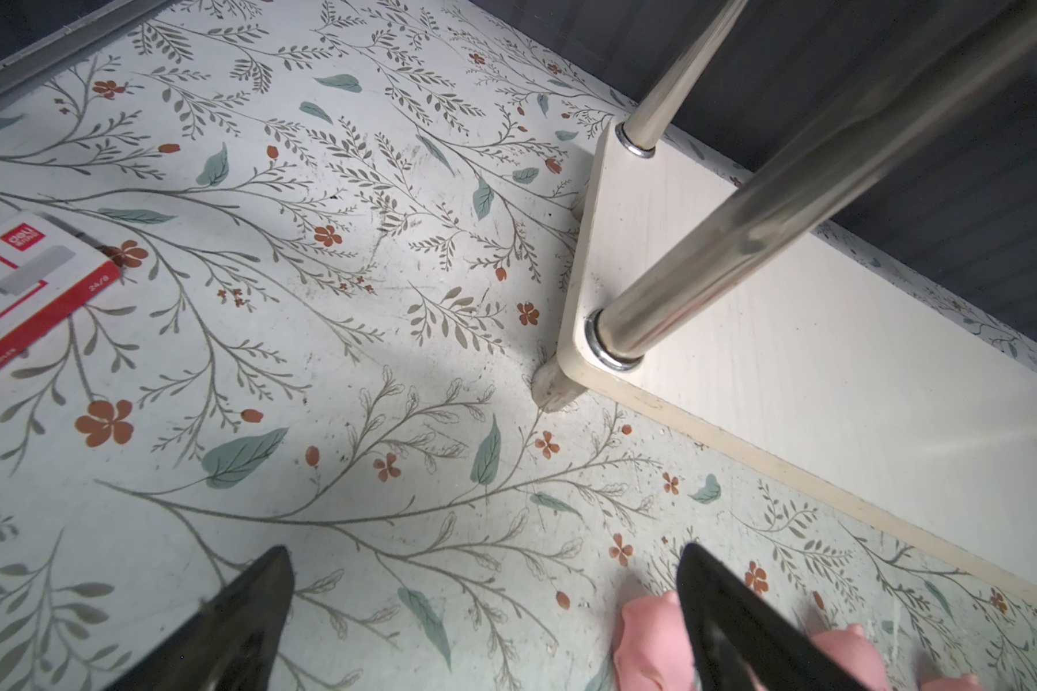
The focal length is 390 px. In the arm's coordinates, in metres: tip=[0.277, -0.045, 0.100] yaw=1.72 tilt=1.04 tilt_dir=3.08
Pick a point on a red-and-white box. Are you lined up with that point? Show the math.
Red-and-white box: pixel (25, 274)
Going straight down, the gripper lands at: (412, 580)
Gap right in the picture ≈ -0.165 m
Gap up in the picture ≈ 0.098 m
Picture right, in the arm's axes = (cos(yaw), sin(yaw)) = (cos(1.72), sin(1.72)) = (-0.149, 0.989)
Picture up, in the arm's axes = (-sin(yaw), cos(yaw)) = (-0.989, -0.149)
Move = gap right * picture right + gap up * picture up = -0.165 * (-0.149, 0.989) + 0.098 * (-0.989, -0.149) = (-0.072, -0.178) m
New position = tip + move = (0.277, -0.045) + (-0.072, -0.178) = (0.205, -0.223) m
Distance to move = sqrt((-0.072)^2 + (-0.178)^2) = 0.192 m
Lined up (within 0.02 m)? 0.192 >= 0.02, so no
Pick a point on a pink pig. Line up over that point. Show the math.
Pink pig: pixel (654, 660)
Going straight down, the gripper lands at: (412, 580)
Gap right in the picture ≈ 0.100 m
Gap up in the picture ≈ -0.028 m
Picture right, in the arm's axes = (cos(yaw), sin(yaw)) = (cos(1.72), sin(1.72)) = (-0.149, 0.989)
Picture up, in the arm's axes = (-sin(yaw), cos(yaw)) = (-0.989, -0.149)
Move = gap right * picture right + gap up * picture up = 0.100 * (-0.149, 0.989) + (-0.028) * (-0.989, -0.149) = (0.013, 0.103) m
New position = tip + move = (0.277, -0.045) + (0.013, 0.103) = (0.290, 0.058) m
Distance to move = sqrt(0.013^2 + 0.103^2) = 0.104 m
Lined up to begin with (within 0.02 m)? 0.104 >= 0.02, so no
